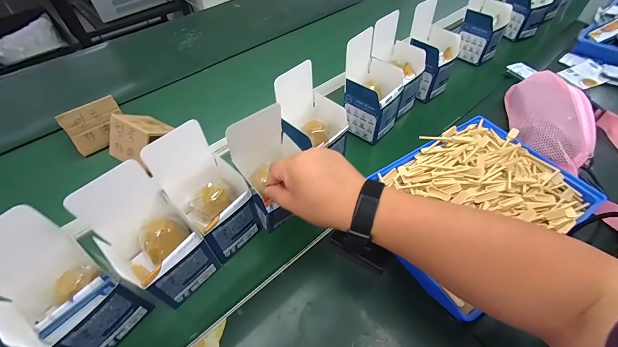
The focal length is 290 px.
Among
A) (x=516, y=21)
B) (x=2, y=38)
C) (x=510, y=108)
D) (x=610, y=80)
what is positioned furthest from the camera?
(x=2, y=38)

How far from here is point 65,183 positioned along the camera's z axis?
109.9 cm

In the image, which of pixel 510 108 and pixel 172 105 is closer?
pixel 510 108

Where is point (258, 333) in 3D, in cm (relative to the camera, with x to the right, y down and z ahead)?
(-6.4, 20.6, 37.1)

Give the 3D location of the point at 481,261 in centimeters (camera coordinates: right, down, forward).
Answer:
(15.8, 8.1, 26.5)

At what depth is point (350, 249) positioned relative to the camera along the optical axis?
33.1 centimetres

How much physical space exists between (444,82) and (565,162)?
0.930 ft

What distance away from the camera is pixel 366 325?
1.238 ft

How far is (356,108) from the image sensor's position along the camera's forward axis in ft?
1.80

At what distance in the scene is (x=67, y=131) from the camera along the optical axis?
0.55 meters

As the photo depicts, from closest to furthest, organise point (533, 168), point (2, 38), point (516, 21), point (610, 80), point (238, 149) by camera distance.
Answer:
point (238, 149) < point (533, 168) < point (610, 80) < point (516, 21) < point (2, 38)

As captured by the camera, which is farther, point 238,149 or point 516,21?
point 516,21

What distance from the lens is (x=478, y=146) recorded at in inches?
19.54

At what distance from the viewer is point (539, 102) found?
562mm

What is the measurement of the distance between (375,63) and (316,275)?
1.328 feet

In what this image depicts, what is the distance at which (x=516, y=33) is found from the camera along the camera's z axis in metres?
0.83

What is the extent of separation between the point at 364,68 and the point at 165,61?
0.56 metres

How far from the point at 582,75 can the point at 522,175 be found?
17.92 inches

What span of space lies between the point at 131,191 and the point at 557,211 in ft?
1.90

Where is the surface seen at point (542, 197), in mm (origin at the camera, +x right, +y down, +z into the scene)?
(349, 36, 431)

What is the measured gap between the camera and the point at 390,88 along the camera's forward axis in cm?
55.5

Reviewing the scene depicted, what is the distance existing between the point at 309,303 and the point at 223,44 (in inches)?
30.02
